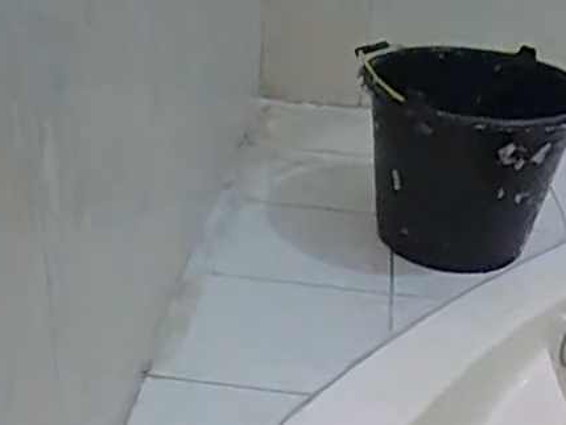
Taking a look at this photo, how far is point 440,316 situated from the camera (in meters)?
0.933

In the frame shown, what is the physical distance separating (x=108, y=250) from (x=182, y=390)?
1.505 ft

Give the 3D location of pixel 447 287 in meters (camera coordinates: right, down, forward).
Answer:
(0.205, 0.093, 0.990)

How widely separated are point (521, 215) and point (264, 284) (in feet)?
1.093

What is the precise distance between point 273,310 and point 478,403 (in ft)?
0.810

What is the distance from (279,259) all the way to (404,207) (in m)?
0.171

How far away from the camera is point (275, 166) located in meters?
1.279

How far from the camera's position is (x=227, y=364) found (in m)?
0.829

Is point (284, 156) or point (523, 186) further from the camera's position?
point (284, 156)

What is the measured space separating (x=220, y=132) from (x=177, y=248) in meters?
0.208

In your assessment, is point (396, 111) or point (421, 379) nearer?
point (421, 379)

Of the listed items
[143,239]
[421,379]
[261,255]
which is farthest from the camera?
[143,239]

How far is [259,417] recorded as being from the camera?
77.1 cm

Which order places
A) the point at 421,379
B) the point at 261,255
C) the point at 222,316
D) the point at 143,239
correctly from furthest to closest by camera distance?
the point at 143,239 > the point at 261,255 > the point at 222,316 > the point at 421,379

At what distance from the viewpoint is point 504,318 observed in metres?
0.927

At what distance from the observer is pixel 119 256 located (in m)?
1.231

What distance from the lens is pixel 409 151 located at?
0.923 m

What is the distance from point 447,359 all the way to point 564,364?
0.849 feet

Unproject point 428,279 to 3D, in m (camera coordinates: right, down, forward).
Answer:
(0.183, 0.084, 1.006)

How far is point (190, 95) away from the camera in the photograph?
1068 mm

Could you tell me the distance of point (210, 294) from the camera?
3.086 feet

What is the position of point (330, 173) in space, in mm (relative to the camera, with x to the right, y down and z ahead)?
(77, -63, 1293)
